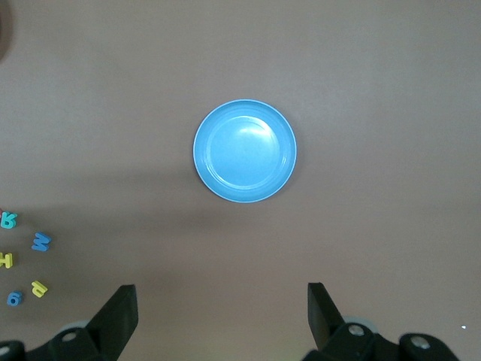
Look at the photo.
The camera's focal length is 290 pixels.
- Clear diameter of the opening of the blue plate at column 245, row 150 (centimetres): 18.5 cm
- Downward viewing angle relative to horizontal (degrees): 81°
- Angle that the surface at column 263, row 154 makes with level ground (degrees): 0°
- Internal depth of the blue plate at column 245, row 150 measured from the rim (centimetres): 1.8 cm
